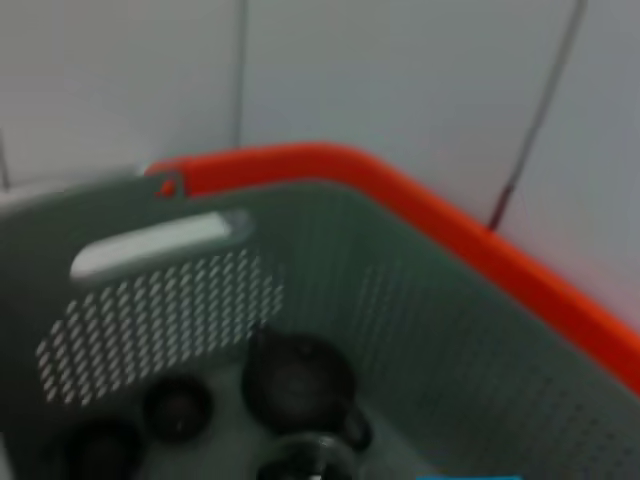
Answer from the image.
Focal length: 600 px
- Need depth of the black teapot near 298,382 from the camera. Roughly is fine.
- 42 centimetres
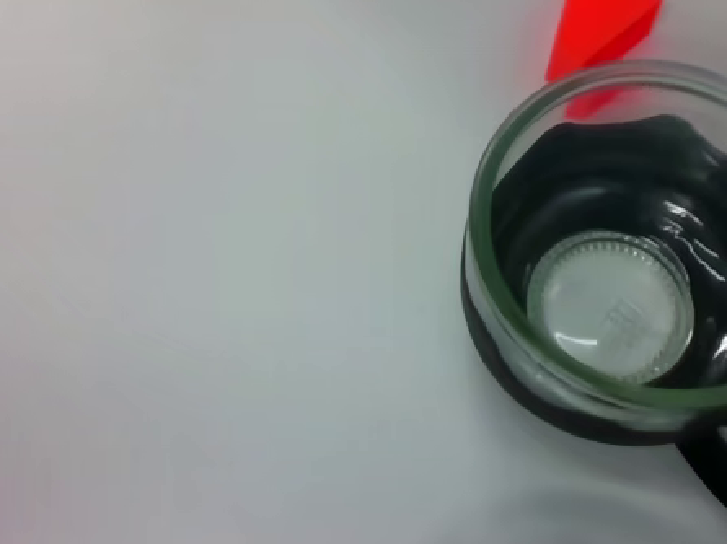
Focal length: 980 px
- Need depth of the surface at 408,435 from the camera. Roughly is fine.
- 23 centimetres
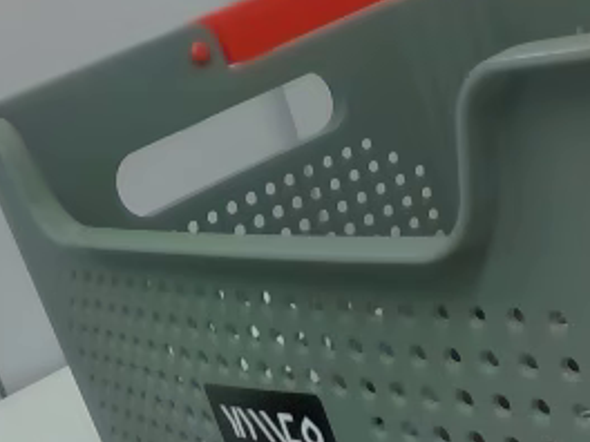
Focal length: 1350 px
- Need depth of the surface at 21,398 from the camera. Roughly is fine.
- 80 centimetres
